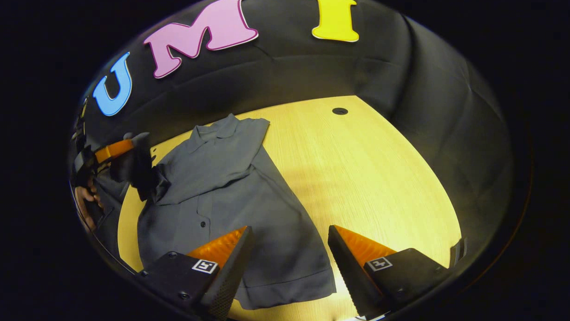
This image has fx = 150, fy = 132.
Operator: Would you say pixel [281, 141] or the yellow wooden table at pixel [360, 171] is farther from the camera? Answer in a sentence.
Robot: Seen from the camera, of pixel [281, 141] and the yellow wooden table at pixel [360, 171] the further one is pixel [281, 141].
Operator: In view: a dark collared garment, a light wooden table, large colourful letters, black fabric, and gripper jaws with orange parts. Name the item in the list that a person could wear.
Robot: Garment
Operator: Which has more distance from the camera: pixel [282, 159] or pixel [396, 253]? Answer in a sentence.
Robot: Of pixel [396, 253] and pixel [282, 159], the one farther from the camera is pixel [282, 159].
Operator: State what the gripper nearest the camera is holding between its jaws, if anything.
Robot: The gripper's jaws are open and hold nothing between them.
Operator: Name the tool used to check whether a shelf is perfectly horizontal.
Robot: A spirit level
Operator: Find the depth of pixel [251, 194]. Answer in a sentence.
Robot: By my estimate, pixel [251, 194] is 28.3 centimetres from the camera.
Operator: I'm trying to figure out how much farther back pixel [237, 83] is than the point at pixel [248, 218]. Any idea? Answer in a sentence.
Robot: With the point at pixel [248, 218] set to zero depth, pixel [237, 83] sits at 17.6 centimetres.
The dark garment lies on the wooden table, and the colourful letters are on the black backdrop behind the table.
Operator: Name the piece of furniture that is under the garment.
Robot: Table
